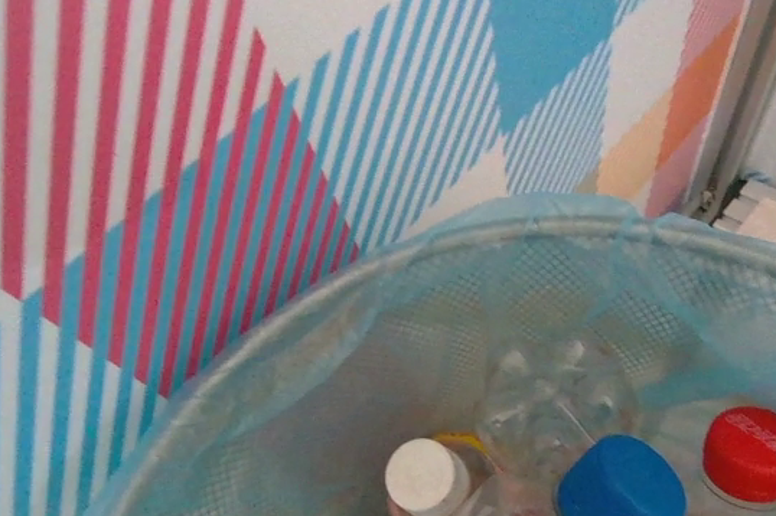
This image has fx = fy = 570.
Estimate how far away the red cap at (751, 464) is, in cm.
18.8
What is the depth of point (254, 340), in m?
0.18
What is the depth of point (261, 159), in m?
0.16
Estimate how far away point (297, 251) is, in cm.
19.5
